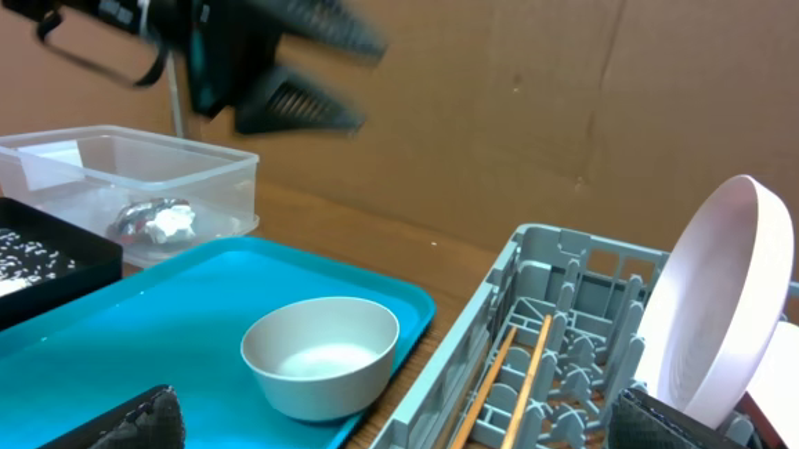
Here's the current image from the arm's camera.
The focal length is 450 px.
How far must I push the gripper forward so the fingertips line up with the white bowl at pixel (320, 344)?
Estimated 25.8 centimetres.
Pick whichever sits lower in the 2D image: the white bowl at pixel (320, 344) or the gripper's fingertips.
The gripper's fingertips are lower in the 2D image.
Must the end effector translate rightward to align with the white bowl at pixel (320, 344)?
Nope.
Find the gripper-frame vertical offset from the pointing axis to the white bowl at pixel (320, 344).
Move the gripper 17.6 centimetres down.
